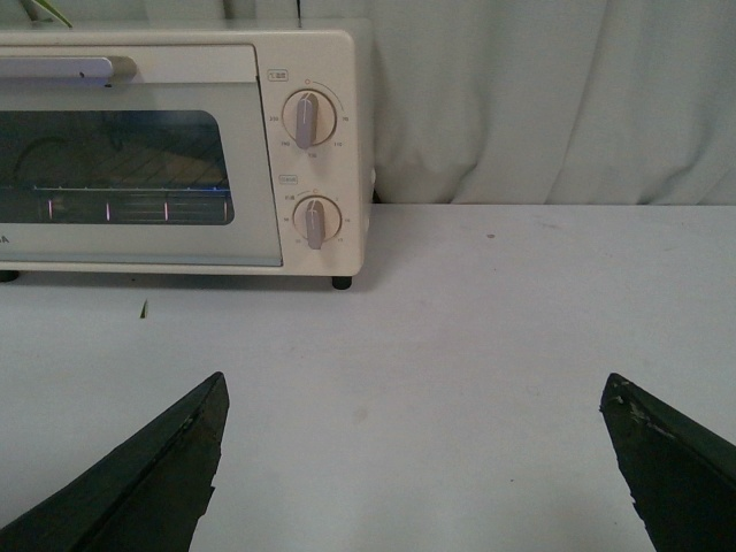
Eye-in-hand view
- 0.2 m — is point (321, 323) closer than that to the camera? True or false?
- false
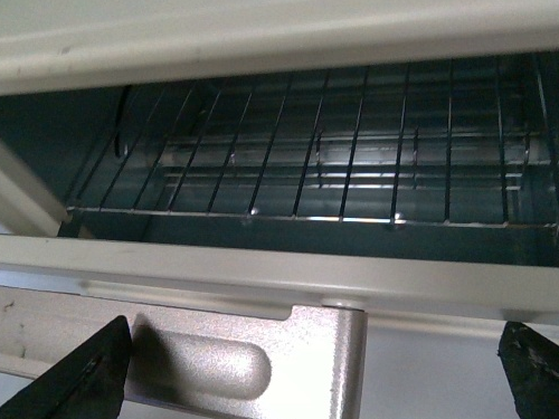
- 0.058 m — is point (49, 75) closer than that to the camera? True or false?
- false
